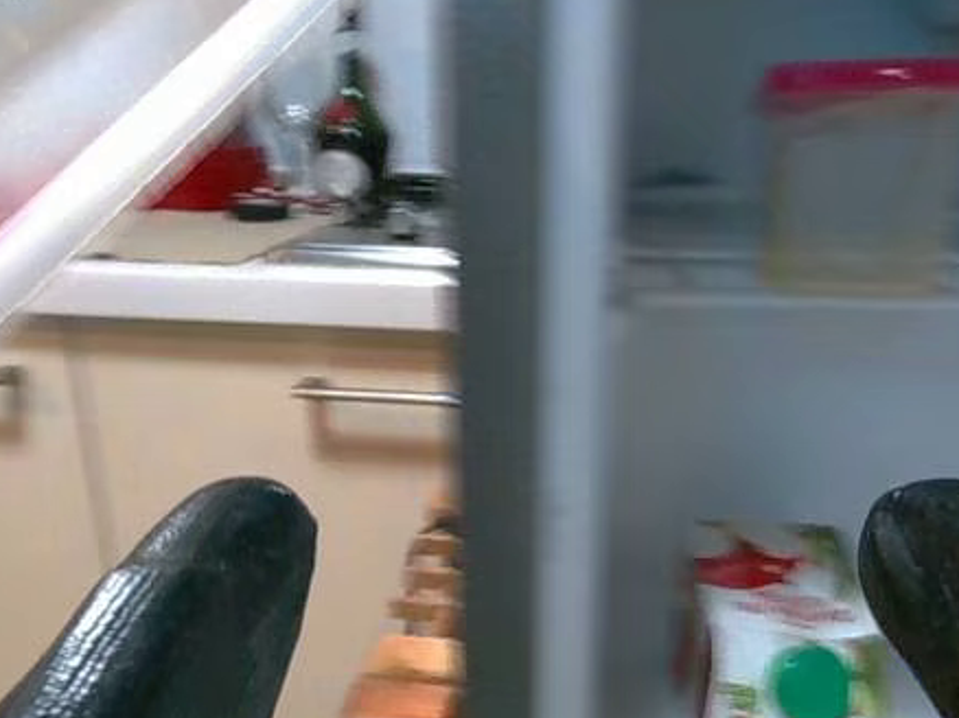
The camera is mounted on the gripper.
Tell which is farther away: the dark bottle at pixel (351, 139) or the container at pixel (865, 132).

The dark bottle

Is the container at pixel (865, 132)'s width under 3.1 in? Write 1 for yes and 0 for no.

1

